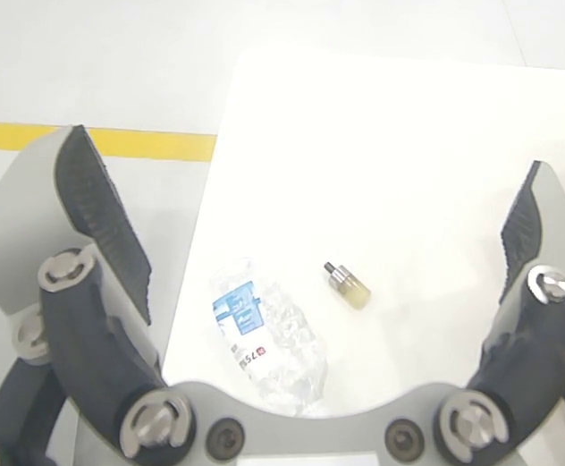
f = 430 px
What depth does the camera see the surface at x=115, y=56 at?
About 150.8 cm.

What depth does the camera see the surface at x=403, y=11 at?
About 158.8 cm.

What depth does the camera see the surface at x=164, y=149 at?
About 132.9 cm.

What depth does the camera see the surface at x=324, y=377 at?
About 47.0 cm.

What depth does the camera see the surface at x=467, y=81 at?
About 64.0 cm.

What depth does the camera see the surface at x=355, y=215 at?
About 55.3 cm.

I want to know how far the surface at x=245, y=190 is from the camera.
About 57.3 cm.

